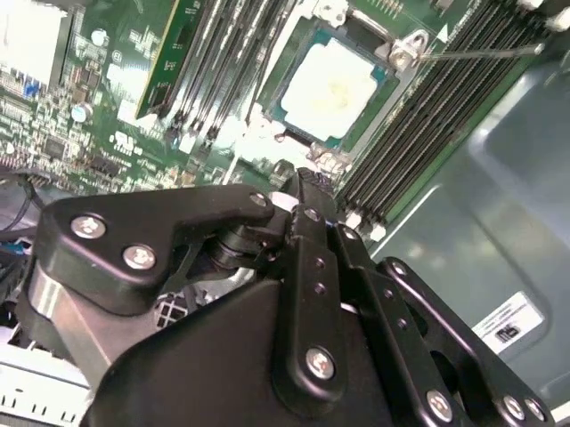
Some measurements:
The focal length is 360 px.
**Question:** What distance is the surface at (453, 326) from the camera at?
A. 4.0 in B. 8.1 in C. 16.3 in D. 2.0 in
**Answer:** A.

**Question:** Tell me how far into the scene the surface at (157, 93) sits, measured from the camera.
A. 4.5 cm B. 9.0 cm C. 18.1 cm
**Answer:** C.

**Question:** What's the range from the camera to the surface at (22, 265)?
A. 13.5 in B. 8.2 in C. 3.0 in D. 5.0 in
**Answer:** B.

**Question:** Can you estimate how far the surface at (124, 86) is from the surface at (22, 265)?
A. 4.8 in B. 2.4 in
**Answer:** A.

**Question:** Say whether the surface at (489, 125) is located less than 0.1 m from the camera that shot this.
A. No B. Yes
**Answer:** A.

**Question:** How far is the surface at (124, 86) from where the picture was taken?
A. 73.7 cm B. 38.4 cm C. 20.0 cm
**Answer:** C.

